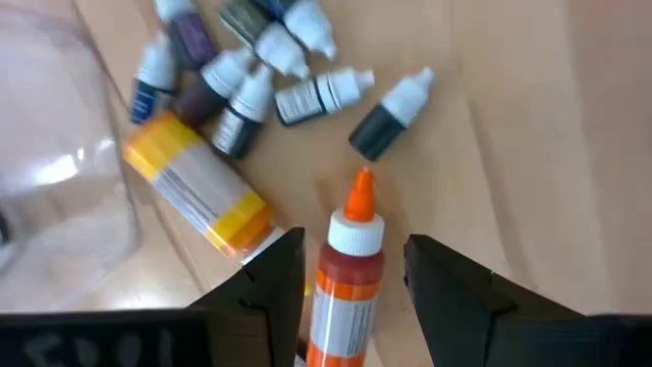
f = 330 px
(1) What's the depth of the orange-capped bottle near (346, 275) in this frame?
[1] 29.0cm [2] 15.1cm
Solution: 2
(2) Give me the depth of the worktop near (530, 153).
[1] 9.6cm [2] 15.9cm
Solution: 2
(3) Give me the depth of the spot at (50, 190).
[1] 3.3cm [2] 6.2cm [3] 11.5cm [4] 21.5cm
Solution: 4
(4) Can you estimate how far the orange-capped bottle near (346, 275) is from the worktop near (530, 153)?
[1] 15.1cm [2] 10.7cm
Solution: 2
